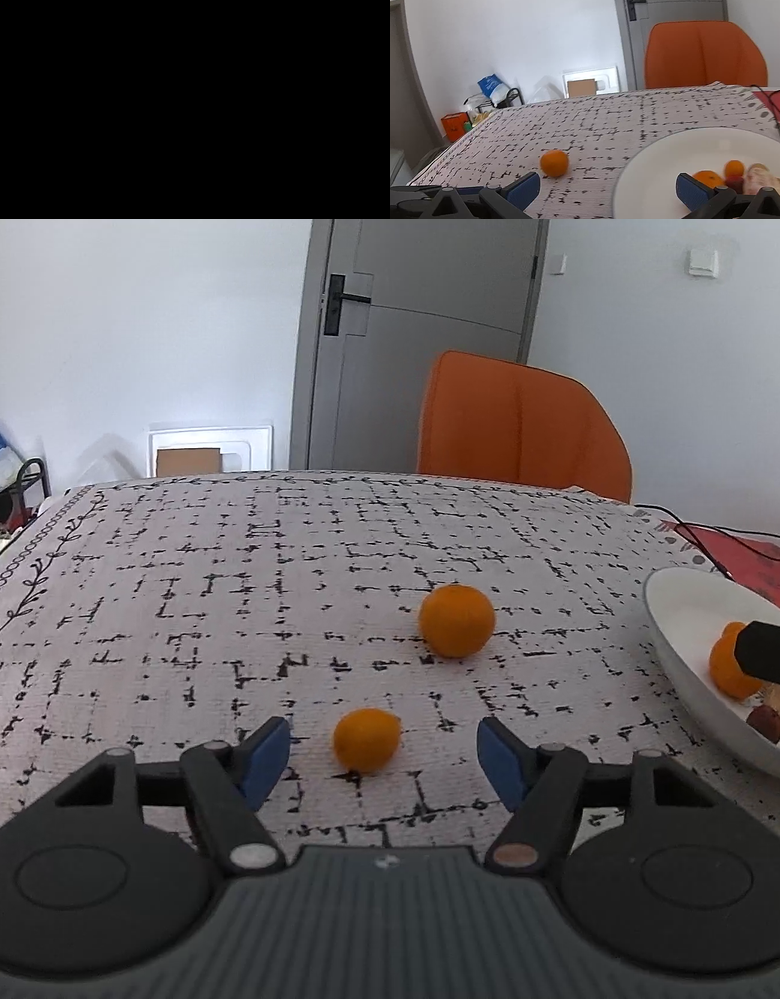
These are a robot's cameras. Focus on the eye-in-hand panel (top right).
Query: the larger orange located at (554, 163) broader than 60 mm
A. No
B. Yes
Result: A
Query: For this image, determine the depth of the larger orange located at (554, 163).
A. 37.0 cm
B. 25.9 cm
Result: B
